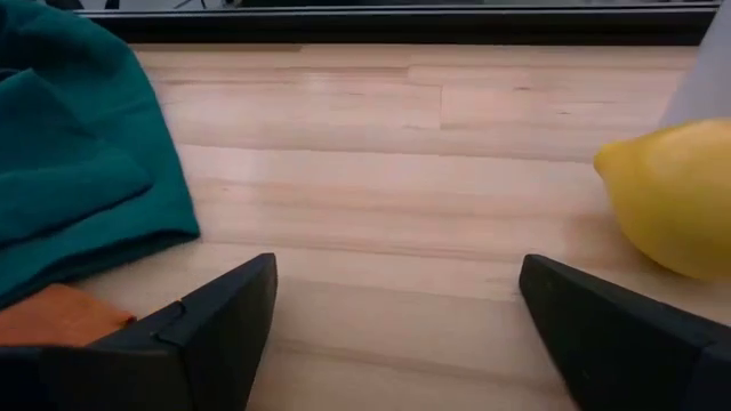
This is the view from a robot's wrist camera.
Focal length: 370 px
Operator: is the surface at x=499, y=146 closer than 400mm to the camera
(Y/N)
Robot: Y
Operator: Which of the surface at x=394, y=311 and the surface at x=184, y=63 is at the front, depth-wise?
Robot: surface at x=394, y=311
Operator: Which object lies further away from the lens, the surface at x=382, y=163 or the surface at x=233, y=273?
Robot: surface at x=382, y=163
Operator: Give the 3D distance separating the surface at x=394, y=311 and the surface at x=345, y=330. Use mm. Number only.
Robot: 16
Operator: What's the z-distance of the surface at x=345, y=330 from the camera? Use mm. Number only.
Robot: 113
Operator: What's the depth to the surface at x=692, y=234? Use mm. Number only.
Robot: 98
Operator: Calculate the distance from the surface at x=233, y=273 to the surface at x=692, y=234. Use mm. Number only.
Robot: 120
